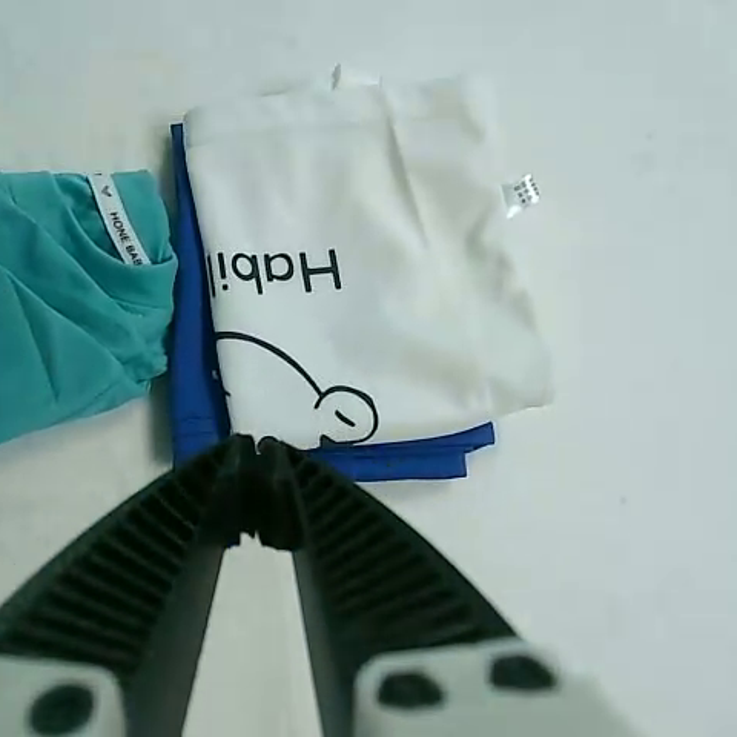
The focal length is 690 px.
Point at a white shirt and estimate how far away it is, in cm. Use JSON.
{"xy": [363, 294], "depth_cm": 30.2}
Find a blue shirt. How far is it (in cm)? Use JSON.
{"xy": [197, 386], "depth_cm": 29.2}
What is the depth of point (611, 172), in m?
0.382
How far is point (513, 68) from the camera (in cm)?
38.6
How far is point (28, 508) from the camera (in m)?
0.289
